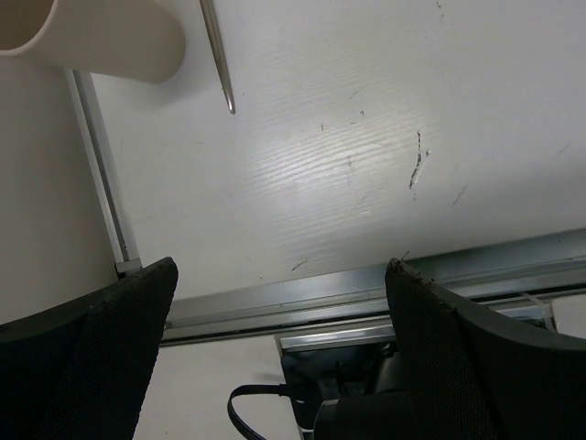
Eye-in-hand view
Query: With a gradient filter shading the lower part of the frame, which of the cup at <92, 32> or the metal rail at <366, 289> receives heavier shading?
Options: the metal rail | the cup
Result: the metal rail
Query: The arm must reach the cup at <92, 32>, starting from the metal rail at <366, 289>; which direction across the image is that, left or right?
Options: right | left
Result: left
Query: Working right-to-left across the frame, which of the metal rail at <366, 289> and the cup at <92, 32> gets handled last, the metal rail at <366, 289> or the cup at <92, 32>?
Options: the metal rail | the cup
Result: the cup
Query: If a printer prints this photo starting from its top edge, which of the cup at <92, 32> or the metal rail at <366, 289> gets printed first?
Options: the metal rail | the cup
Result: the cup
